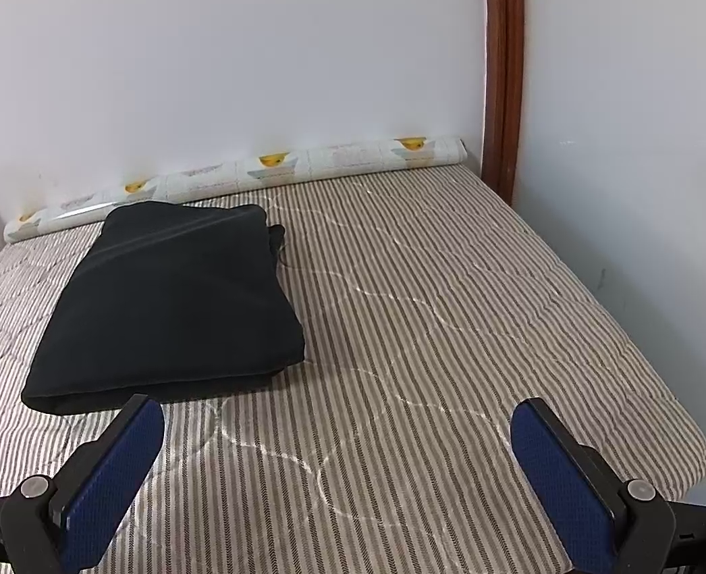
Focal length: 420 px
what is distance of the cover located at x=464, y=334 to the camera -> The cover located at x=464, y=334 has a depth from the camera of 42.0 cm.
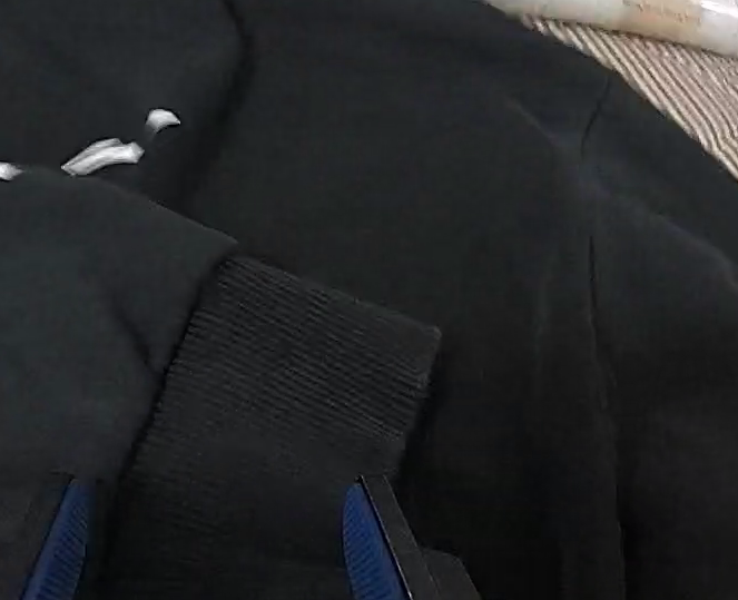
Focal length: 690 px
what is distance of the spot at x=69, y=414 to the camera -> The spot at x=69, y=414 has a depth from the camera of 12.2 cm.
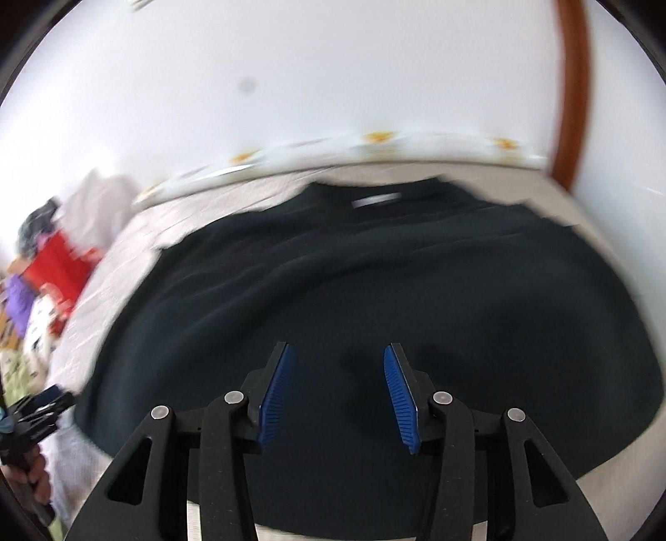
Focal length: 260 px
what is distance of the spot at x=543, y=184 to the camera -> The spot at x=543, y=184 has a depth from the camera of 34.8 cm.
